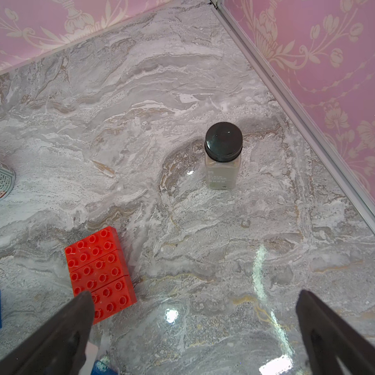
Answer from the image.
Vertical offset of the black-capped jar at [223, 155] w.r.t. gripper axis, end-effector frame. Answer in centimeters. up 1.1 cm
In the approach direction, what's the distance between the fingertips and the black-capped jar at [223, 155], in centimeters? 15.5 cm
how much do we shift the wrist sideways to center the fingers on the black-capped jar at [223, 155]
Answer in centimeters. right 3.1 cm
